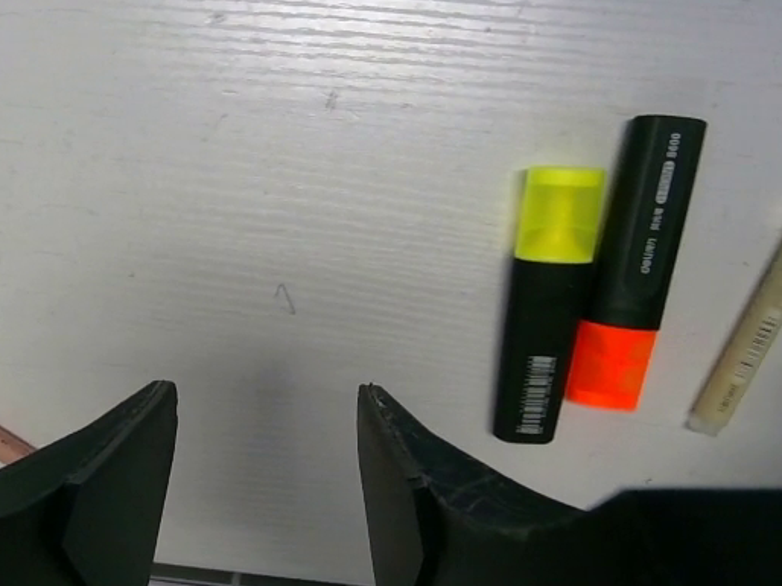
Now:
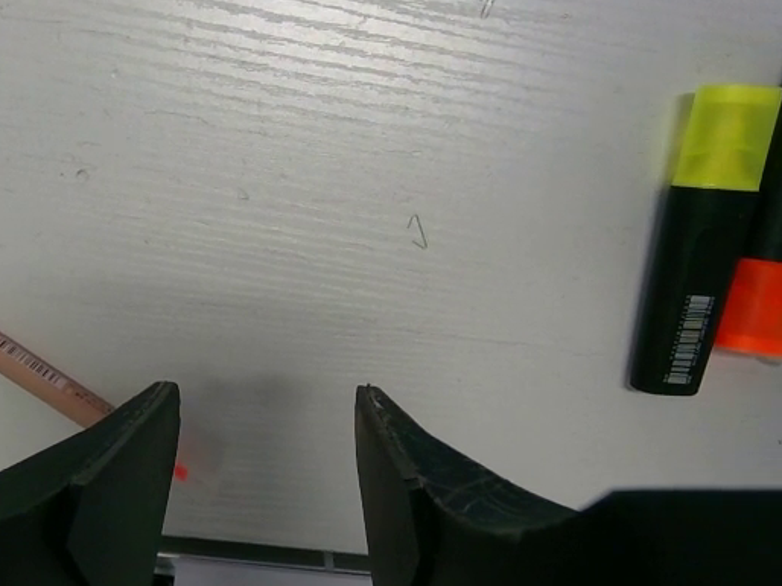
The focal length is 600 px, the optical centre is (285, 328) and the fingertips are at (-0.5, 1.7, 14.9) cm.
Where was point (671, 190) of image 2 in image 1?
[514, 261]
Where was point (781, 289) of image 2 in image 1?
[622, 350]
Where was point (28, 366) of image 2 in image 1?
out of view
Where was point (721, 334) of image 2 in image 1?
[570, 389]
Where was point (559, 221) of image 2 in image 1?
[415, 287]
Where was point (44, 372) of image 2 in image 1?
out of view
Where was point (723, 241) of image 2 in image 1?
[560, 308]
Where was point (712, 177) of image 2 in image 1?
[548, 251]
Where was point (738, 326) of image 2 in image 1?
[586, 382]
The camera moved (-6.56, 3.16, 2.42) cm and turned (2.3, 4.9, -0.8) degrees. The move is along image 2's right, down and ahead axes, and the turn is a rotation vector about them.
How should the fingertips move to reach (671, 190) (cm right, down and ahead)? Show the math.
In image 1: (514, 261)
Lens distortion: small
Corrected for the turn = (514, 261) rotated by (-2.3, -4.9, 0.8) degrees = (457, 290)
Parallax in x = 457 - 671 = -214 px
Pixels from centre = 457 - 285 = 172 px
Depth = (focal length · move right - pixels from centre · move ahead) / parallax = (600 · (-6.56) - 172 · 2.42) / (-214) = (-3936 - 416.24) / (-214) = -4352.24 / (-214) = 20.3 cm
Right of the camera ≈ 13.2 cm
Down from the camera ≈ -4.8 cm
From the fingertips = (right, down, depth) - fingertips = (13.2, -4.8, 20.3) - (-0.5, 1.7, 14.9) = (13.7, -6.5, 5.4) cm
Between the fingers? no
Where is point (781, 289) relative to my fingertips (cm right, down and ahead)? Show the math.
In image 1: (622, 350)
Lens distortion: small
Corrected for the turn = (622, 350) rotated by (-2.3, -4.9, 0.8) degrees = (558, 377)
Parallax in x = 558 - 781 = -223 px
Pixels from centre = 558 - 285 = 273 px
Depth = (focal length · move right - pixels from centre · move ahead) / parallax = (600 · (-6.56) - 273 · 2.42) / (-223) = (-3936 - 660.66) / (-223) = -4596.66 / (-223) = 20.6 cm
Right of the camera ≈ 17.3 cm
Down from the camera ≈ -1.3 cm
From the fingertips = (right, down, depth) - fingertips = (17.3, -1.3, 20.6) - (-0.5, 1.7, 14.9) = (17.8, -3.0, 5.7) cm
Between the fingers? no
